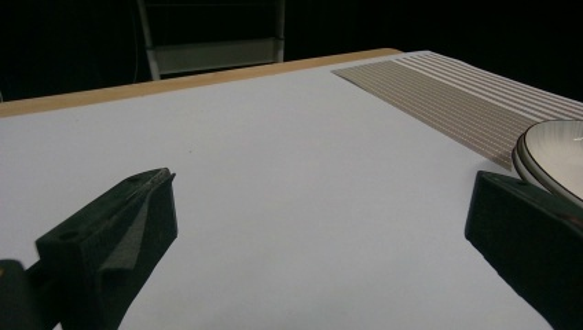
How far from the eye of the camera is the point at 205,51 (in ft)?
5.438

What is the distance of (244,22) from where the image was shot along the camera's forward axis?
1.670 metres

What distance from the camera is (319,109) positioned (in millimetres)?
400

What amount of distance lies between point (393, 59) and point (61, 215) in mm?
578

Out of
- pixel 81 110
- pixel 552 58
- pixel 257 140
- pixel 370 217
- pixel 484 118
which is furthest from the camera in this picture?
pixel 552 58

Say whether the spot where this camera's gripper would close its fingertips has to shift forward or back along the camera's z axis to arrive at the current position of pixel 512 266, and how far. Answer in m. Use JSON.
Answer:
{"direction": "back", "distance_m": 0.038}

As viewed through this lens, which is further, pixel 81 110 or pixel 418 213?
pixel 81 110

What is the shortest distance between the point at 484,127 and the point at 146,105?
0.438m

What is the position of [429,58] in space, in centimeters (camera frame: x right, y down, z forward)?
(28.2, -21.9, 60.7)

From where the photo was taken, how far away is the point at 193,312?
6.80 inches

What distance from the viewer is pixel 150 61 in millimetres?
1525

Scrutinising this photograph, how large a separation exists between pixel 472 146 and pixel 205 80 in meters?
0.388

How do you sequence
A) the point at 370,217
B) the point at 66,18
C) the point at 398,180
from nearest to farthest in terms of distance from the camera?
the point at 370,217, the point at 398,180, the point at 66,18

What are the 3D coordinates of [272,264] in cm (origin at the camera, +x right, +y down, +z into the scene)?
(-1.3, 6.8, 20.4)

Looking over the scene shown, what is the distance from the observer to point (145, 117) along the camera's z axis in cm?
35.5

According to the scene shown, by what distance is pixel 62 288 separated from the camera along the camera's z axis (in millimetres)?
55

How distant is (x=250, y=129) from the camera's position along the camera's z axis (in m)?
0.347

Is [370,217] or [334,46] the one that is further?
[334,46]

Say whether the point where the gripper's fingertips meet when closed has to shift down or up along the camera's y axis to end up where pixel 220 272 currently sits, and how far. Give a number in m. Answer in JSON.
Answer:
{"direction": "down", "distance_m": 0.063}

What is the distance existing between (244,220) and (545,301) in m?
0.192

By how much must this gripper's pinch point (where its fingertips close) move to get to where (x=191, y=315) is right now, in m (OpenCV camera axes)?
(-0.067, 0.079, 0.058)

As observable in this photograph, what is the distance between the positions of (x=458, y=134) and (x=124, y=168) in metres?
0.376

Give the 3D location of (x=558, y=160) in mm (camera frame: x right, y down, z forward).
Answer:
(275, -5, 305)

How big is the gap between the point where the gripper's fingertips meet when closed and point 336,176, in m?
0.177

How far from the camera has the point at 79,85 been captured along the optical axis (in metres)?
1.431

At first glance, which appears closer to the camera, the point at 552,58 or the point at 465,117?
the point at 465,117

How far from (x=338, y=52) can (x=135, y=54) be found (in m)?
1.030
